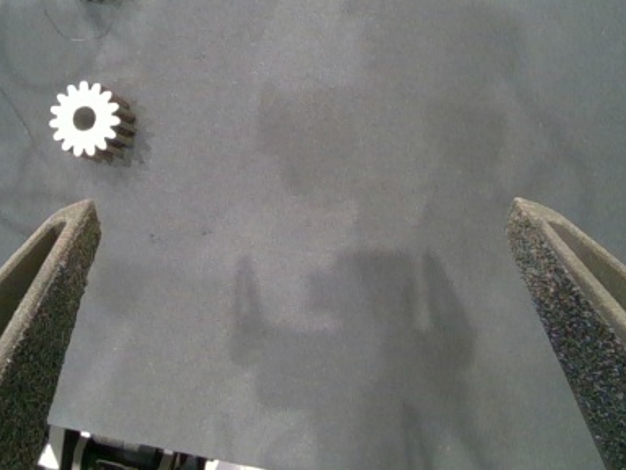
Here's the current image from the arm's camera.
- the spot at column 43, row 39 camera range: 0.31 metres.
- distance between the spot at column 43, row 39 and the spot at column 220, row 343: 0.22 metres.
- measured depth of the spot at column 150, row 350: 0.30 metres.
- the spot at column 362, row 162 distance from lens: 0.30 metres.
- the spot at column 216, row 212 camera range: 0.30 metres.
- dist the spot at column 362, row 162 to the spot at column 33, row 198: 0.20 metres.
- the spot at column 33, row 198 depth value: 0.31 metres.
